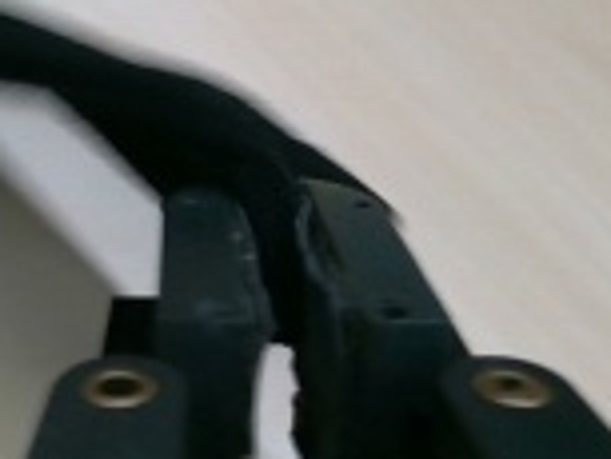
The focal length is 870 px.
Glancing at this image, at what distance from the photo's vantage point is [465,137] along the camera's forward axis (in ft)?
0.77

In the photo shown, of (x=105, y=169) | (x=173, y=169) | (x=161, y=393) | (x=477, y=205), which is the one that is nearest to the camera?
(x=161, y=393)

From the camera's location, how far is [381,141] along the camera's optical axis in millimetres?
224

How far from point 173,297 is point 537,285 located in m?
0.16

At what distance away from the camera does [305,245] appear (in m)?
0.10

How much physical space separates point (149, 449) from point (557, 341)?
0.17 meters

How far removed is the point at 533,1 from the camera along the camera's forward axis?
0.870ft

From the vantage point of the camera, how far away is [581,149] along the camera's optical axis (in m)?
0.25

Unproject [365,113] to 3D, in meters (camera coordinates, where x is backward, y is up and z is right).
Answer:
(-0.226, 0.030, 0.015)

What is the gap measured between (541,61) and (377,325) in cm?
19.6

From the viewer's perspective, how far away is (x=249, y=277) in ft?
0.29

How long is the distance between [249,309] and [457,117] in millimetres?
165

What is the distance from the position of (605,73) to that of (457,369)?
208 millimetres

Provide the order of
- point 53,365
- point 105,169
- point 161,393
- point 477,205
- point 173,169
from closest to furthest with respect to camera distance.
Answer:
point 161,393, point 173,169, point 53,365, point 105,169, point 477,205

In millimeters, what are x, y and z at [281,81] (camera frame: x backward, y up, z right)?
(-220, 38, -7)

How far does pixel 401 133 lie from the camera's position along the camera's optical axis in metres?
0.23

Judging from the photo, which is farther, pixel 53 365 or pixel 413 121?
pixel 413 121

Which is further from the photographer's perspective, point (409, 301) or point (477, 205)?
point (477, 205)

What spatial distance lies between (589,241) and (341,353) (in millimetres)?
170

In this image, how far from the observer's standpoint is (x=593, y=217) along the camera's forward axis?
9.46 inches

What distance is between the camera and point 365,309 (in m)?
0.08

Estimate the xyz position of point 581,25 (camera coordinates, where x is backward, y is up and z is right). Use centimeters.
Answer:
(-26.9, 6.1, 8.1)
